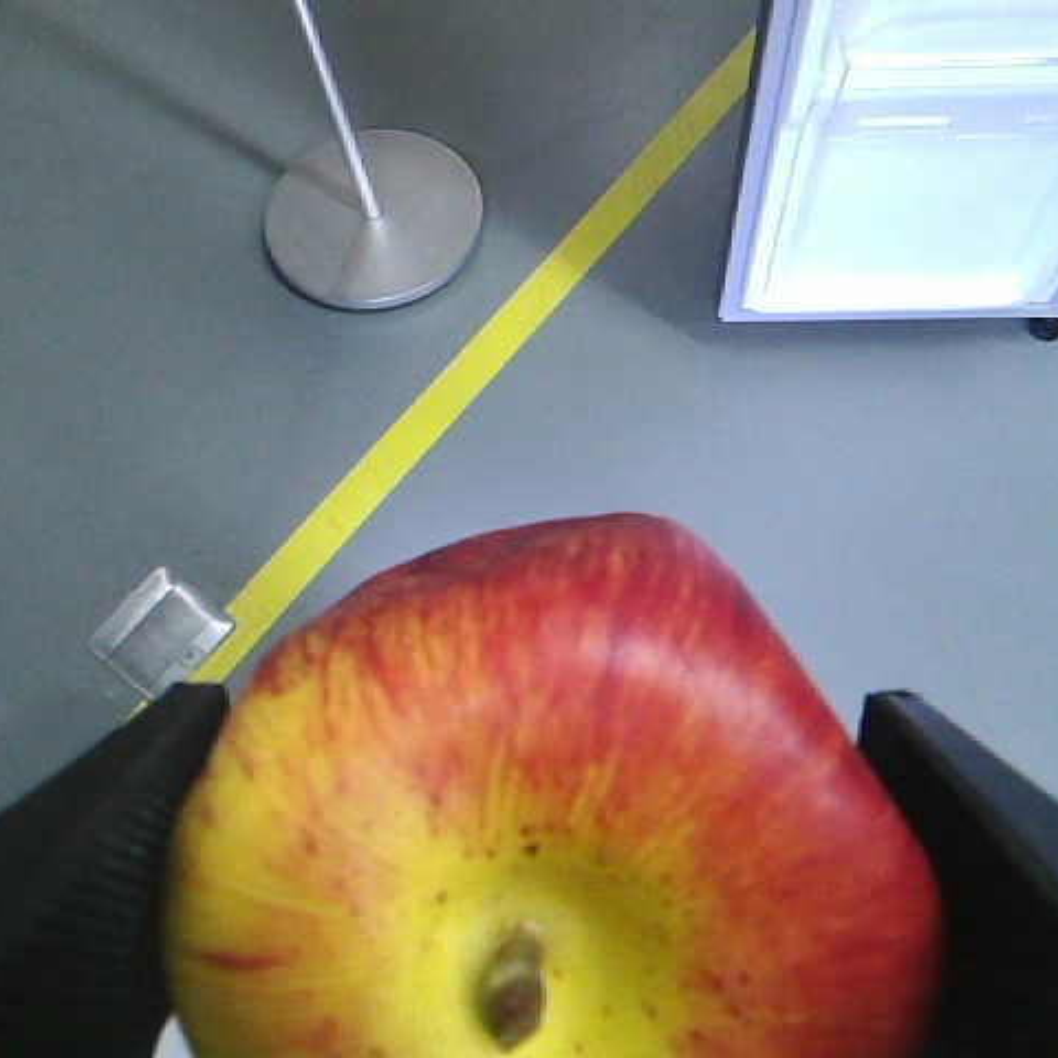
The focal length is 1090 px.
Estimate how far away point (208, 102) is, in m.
1.523
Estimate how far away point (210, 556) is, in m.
1.204
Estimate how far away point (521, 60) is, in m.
1.535
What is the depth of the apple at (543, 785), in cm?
9.7
